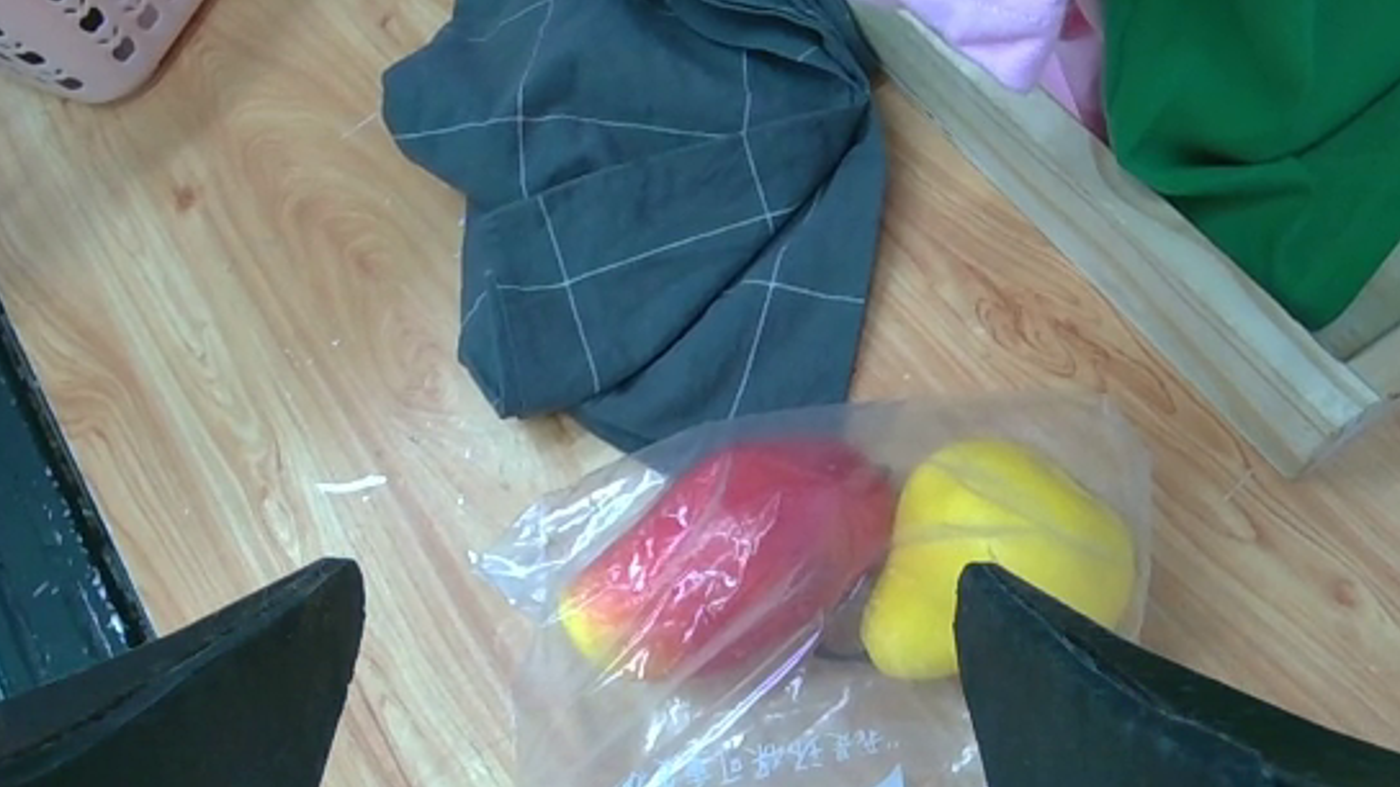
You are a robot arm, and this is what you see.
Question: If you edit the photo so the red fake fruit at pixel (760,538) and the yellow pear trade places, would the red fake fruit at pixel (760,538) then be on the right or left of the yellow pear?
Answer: right

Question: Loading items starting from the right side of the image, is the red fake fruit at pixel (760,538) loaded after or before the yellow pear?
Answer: after

